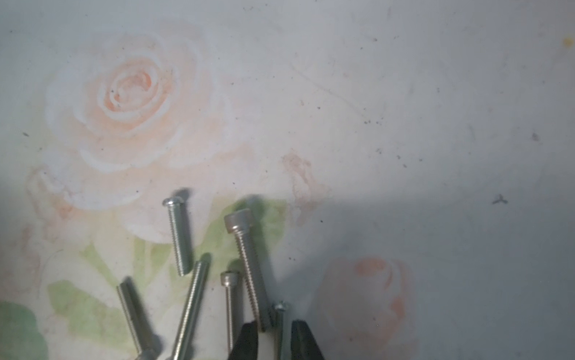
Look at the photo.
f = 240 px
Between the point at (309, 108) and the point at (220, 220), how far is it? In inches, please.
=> 2.6 inches
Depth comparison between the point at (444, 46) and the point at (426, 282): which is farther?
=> the point at (444, 46)
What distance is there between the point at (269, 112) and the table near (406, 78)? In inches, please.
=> 2.7 inches
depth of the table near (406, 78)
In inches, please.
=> 5.0 inches
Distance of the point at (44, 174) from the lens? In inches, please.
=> 4.7 inches
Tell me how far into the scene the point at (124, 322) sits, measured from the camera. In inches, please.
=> 4.1 inches
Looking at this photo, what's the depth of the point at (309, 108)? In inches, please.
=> 4.9 inches
